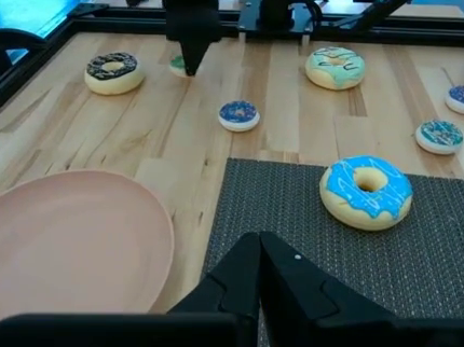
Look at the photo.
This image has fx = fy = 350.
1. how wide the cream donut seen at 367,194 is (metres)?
0.080 metres
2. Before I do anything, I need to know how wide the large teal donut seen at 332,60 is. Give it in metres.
0.078 metres
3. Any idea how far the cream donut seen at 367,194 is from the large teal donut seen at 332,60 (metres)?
0.255 metres
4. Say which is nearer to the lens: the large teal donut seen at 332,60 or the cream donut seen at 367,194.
The cream donut
